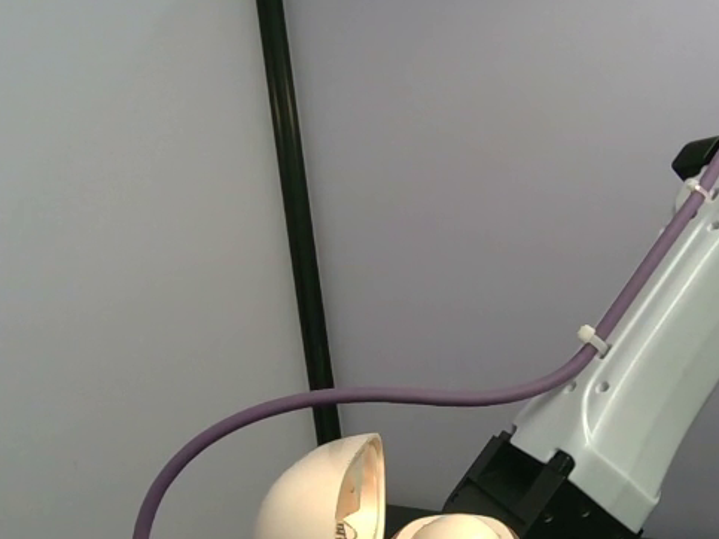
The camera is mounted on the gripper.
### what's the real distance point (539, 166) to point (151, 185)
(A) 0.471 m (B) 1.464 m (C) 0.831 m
A

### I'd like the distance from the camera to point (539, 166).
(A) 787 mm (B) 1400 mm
A

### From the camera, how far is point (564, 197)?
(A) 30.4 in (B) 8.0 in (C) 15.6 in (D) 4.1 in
A

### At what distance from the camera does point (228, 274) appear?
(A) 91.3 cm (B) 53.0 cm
A

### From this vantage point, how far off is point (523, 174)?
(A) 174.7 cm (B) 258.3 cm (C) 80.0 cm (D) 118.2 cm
C

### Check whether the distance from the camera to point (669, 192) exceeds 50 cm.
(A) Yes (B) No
A

